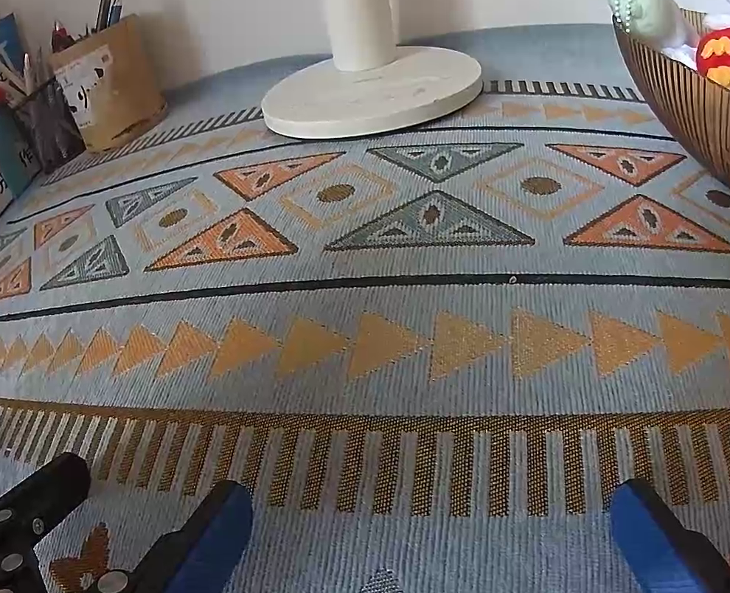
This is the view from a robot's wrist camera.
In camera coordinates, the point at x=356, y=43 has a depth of 30.6 cm.
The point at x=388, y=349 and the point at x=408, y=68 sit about 24.2 cm from each other.
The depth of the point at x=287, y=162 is 26.3 cm.
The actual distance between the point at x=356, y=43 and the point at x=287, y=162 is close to 12.4 cm.
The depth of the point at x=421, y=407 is 13.4 cm.
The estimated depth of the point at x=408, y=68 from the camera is 30.5 cm.
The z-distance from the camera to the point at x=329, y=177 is 23.9 cm.
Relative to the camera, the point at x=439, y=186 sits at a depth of 21.4 cm.
